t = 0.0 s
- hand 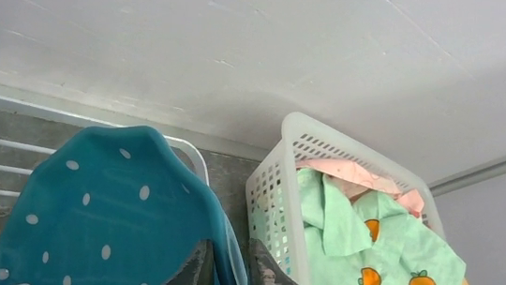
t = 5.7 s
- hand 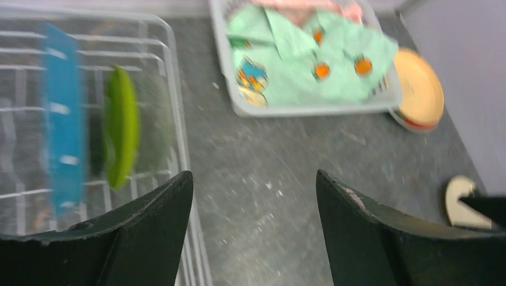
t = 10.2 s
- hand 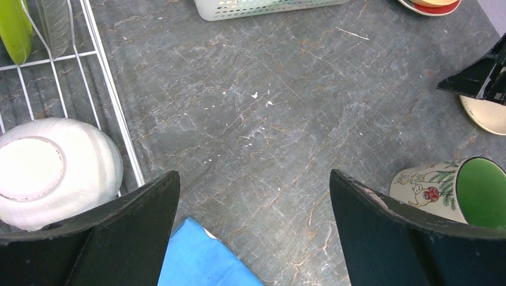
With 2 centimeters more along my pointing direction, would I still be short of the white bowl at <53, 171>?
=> Yes
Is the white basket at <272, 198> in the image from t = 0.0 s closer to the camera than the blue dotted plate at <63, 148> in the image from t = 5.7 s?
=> No
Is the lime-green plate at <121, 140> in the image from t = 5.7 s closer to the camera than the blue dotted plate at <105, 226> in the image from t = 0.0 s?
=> No
